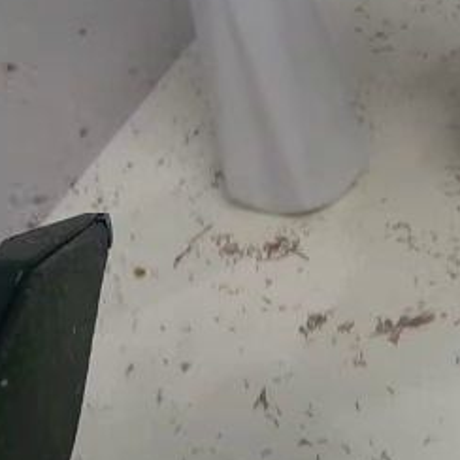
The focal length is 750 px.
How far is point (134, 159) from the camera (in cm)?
43.1
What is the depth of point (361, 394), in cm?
30.4
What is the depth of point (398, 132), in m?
0.40
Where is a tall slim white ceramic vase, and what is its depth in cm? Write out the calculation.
Location: (289, 134)
Endpoints: (208, 85), (337, 49)
Size in pixels = √((337 − 208)² + (85 − 49)²) = 134 px
Real size ≈ 6.0 cm
Distance = focal length × real size / size in pixels = 750 × 6.0 / 134 = 33.6 cm
